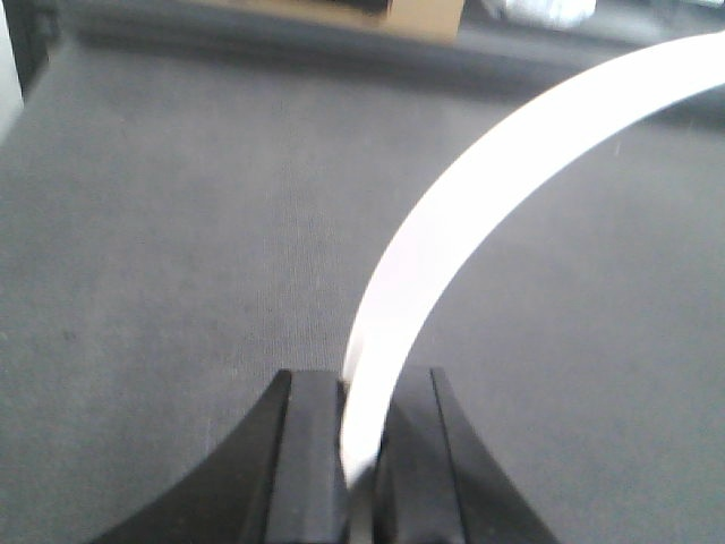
1. How far back from the lens is pixel column 108, row 249, in inches? Leave out the unit.
20
2. what is distance of pixel column 650, row 370 to the camera
Report lengths in inches. Leave out the unit.
21
3. Along the viewing direction, how far away is pixel column 279, row 73, in inches? Leave out the unit.
32
4. Does pixel column 181, row 251 appear closer to the camera than pixel column 182, row 421 in this picture?
No.
5. Find the depth of pixel column 333, row 120. Report lengths in inches. Leave out the unit.
30
6. Looking at this photo, what's the depth of pixel column 627, row 215, in inches? Leave out the unit.
29
7. I need the actual distance from pixel column 108, row 249 to pixel column 333, row 120, not the on-screen one. Report lengths in inches. Leave out the unit.
14
